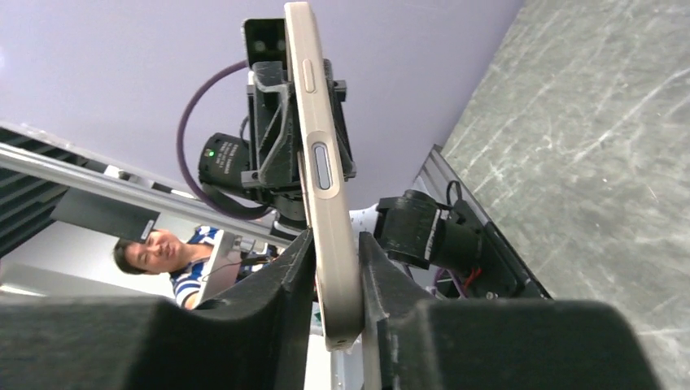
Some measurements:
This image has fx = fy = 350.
[INFO] L/R offset to the cream phone case at 338,279: 2 mm right
